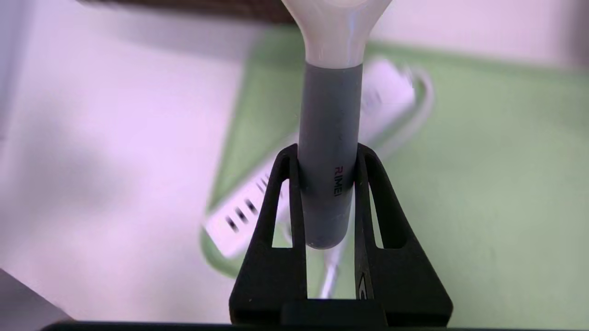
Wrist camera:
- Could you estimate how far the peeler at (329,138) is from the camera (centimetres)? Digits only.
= 11.5
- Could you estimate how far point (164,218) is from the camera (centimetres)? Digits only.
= 36.3
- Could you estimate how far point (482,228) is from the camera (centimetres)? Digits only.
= 24.8
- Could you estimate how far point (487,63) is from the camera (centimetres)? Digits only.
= 24.9
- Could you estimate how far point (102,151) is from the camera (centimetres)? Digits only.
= 40.3
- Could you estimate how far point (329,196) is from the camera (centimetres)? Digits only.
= 12.8
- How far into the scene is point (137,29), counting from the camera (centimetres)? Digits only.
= 38.8
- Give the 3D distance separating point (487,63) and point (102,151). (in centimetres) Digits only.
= 45.6
